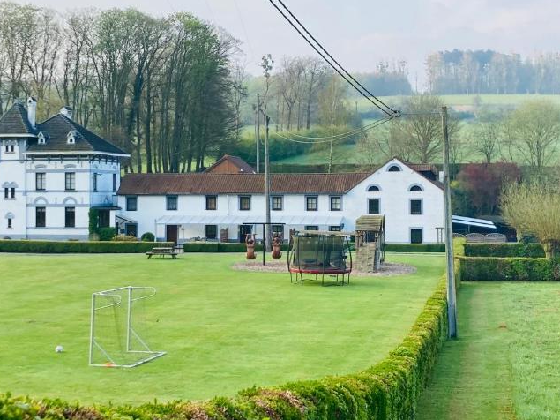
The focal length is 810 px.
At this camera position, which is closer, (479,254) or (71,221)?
(479,254)

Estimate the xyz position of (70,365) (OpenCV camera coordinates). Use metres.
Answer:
(-4.50, 3.33, 17.44)

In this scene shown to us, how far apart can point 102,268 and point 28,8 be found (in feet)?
142

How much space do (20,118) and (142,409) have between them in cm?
5933

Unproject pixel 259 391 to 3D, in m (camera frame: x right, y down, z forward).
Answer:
(-0.22, 1.94, 8.77)

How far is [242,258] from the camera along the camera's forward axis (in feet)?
161

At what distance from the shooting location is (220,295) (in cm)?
3101

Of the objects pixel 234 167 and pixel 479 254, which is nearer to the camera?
pixel 479 254

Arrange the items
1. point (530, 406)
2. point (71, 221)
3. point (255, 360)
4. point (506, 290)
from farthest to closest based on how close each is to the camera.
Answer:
1. point (71, 221)
2. point (506, 290)
3. point (255, 360)
4. point (530, 406)

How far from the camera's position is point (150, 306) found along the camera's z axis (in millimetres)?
27309

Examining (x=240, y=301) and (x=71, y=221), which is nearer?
(x=240, y=301)

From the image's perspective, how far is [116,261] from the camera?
44660mm

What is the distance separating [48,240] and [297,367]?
1702 inches

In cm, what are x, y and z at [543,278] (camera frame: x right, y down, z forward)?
(1414, 365, 4408)

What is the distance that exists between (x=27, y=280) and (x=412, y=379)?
81.6 feet

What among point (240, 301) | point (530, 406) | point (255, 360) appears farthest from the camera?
point (240, 301)

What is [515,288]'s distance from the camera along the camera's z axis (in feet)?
131

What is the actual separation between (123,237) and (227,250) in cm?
867

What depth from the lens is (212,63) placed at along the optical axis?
7916 centimetres

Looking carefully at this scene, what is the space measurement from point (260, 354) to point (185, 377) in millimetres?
3208

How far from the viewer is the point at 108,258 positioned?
47.4m

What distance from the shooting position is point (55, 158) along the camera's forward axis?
6116 cm

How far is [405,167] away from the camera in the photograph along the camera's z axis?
6049 cm
